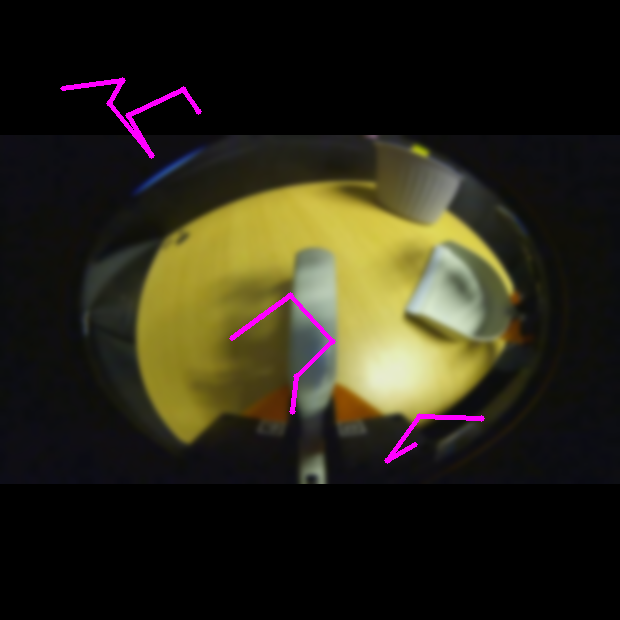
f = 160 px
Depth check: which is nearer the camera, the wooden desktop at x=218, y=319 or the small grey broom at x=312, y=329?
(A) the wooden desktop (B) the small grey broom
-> B
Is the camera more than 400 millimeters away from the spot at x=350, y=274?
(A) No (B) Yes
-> A
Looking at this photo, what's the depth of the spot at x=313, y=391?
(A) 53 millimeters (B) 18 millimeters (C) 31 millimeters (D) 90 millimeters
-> D
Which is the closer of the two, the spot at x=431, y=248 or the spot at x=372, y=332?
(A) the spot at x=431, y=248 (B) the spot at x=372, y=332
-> B
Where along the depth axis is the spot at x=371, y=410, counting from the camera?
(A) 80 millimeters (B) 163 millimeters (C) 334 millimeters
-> A
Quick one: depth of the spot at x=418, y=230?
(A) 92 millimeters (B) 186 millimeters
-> B
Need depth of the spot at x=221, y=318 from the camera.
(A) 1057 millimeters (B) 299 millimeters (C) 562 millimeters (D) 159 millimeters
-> D
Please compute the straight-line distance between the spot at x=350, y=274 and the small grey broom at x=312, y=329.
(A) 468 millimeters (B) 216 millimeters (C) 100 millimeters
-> C
